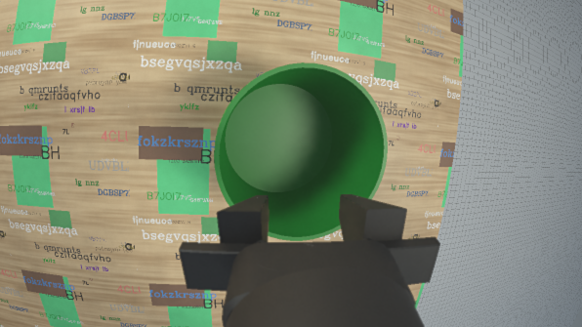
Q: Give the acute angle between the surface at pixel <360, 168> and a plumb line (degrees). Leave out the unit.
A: 4
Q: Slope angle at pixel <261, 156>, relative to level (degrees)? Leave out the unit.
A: 0
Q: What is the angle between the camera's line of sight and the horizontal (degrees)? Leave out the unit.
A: 71
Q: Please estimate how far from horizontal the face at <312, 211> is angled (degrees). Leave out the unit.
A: 85
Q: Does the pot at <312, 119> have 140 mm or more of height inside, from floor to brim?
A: no
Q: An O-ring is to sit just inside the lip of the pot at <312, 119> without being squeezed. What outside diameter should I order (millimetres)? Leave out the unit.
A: 136
